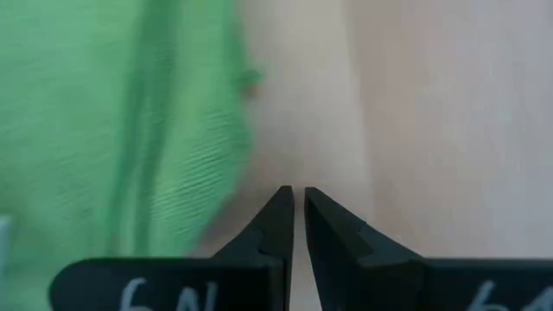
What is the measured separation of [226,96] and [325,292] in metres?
0.075

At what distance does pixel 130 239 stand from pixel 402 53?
0.422 feet

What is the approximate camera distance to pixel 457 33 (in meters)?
0.118

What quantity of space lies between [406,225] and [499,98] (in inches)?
2.68

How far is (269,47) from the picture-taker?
11.3cm

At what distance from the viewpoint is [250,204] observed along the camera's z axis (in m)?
0.110

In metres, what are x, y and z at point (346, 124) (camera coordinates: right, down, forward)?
(0.028, -0.012, 0.114)

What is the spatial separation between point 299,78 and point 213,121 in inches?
1.52

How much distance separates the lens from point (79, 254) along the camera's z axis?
10.1 centimetres

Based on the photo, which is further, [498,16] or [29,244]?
[498,16]

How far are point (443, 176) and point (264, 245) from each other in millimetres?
90

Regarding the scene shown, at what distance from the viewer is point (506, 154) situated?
117 millimetres

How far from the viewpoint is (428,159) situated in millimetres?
115

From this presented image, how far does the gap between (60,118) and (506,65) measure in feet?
0.593

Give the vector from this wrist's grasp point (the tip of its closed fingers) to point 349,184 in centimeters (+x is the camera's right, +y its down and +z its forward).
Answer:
(1.8, -0.7, 0.4)

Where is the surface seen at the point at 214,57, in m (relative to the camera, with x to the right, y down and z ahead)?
(-0.024, -0.037, 0.106)

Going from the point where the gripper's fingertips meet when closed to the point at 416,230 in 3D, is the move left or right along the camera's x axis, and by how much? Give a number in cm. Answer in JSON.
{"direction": "right", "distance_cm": 4.6}

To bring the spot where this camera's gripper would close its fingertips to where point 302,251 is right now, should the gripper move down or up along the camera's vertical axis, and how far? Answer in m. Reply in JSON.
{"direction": "down", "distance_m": 0.020}

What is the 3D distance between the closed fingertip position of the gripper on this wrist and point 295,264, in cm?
2.5

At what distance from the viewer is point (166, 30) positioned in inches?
4.11

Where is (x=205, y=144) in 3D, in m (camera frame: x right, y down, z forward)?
(-0.026, -0.004, 0.102)

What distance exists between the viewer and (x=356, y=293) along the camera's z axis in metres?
0.060

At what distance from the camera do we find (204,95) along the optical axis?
0.103 meters
